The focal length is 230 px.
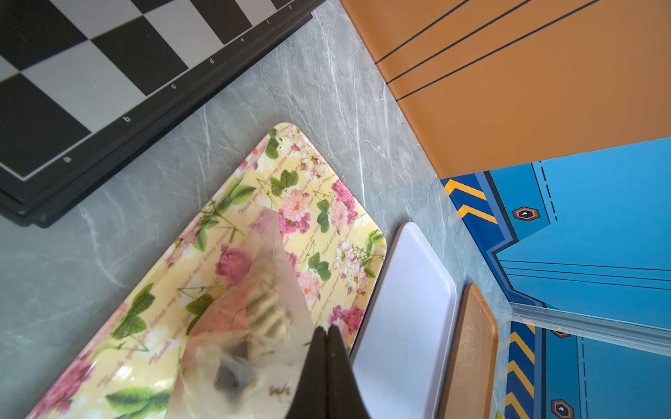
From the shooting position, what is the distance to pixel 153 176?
0.580 feet

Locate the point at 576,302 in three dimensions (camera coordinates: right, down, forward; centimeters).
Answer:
(67.2, 24.4, 63.4)

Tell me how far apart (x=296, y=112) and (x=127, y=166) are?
16.4cm

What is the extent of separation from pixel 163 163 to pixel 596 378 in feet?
3.379

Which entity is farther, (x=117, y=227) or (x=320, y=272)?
(x=320, y=272)

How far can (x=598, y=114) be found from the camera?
319 millimetres

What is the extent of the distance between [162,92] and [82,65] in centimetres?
3.7

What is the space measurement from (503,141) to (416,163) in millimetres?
146

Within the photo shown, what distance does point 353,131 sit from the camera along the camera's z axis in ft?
1.077

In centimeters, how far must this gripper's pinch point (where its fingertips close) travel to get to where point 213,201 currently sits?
14.1

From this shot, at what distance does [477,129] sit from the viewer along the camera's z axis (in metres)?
0.409

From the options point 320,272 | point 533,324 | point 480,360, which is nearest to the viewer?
point 320,272

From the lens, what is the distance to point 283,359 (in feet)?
0.388

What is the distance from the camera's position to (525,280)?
0.665m

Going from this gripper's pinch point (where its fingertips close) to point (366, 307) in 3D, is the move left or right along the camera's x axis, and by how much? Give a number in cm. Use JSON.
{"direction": "right", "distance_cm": 4.7}

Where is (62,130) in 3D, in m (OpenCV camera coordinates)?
(-0.140, -0.037, 0.124)

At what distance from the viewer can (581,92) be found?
310 mm

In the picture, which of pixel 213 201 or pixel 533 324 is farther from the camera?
pixel 533 324

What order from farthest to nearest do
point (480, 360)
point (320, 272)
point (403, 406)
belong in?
point (480, 360) > point (403, 406) > point (320, 272)

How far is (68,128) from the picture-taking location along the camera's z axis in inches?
4.93

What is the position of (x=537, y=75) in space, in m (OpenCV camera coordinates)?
(0.285, -0.165, 0.319)

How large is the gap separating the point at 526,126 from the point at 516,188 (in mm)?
138

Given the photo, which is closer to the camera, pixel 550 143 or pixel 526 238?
pixel 550 143

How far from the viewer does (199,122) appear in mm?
200

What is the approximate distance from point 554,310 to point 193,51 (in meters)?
1.026

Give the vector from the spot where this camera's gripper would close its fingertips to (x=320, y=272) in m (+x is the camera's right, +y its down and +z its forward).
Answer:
(-0.009, 0.020, 0.168)

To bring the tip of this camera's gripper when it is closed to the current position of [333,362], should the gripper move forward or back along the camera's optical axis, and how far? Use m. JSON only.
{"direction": "back", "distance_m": 0.022}
